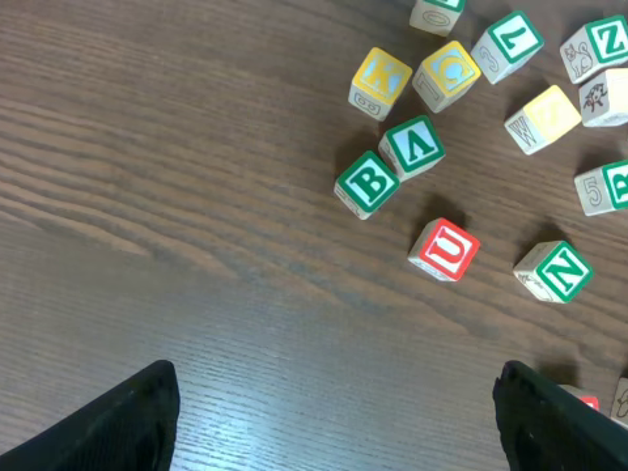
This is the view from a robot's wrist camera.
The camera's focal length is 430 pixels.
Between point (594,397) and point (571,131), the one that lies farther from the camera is point (571,131).
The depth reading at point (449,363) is 284 mm.
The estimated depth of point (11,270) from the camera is 288 mm.
